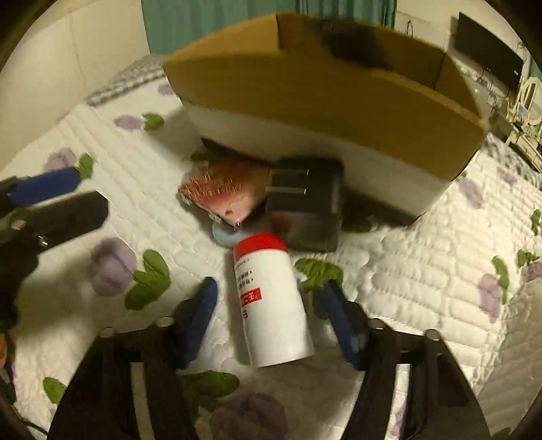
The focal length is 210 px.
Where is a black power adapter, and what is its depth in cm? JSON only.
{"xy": [307, 202], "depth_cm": 10.5}
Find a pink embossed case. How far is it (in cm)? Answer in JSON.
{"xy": [225, 191], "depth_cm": 14.5}
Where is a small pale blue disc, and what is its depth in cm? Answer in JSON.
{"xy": [225, 236], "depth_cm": 14.3}
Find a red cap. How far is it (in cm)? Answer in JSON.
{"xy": [260, 243], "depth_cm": 12.3}
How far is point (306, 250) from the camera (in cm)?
14.2
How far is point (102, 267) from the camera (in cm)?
11.4
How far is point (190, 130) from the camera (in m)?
0.206
